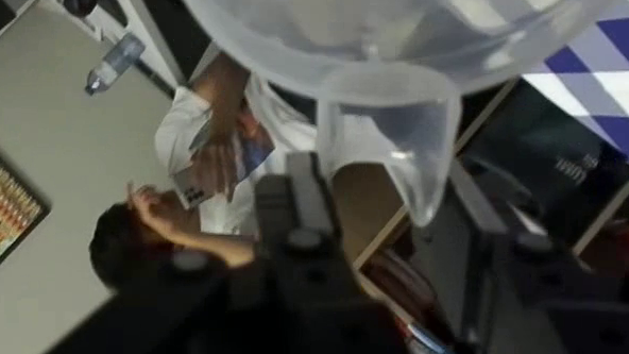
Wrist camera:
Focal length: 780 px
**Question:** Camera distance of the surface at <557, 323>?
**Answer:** 10.8 centimeters

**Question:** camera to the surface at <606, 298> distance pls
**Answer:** 11.8 centimeters

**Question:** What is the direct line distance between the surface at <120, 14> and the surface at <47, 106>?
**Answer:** 82.4 centimeters

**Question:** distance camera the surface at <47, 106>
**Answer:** 235.9 centimeters

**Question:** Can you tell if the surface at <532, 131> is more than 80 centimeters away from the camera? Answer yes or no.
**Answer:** yes

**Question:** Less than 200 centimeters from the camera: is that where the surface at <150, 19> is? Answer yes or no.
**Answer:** yes

